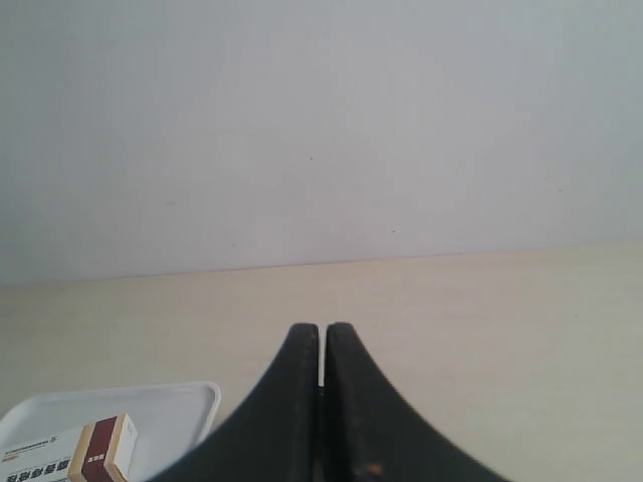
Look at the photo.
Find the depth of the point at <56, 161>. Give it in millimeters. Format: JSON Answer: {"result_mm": 680}
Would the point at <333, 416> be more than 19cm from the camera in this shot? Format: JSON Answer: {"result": false}
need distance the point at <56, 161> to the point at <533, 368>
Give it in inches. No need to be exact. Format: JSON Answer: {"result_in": 25}
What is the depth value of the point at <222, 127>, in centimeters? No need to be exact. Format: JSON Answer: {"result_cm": 61}
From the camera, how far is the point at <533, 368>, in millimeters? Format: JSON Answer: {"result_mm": 459}
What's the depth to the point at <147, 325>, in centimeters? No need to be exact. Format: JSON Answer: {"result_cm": 65}
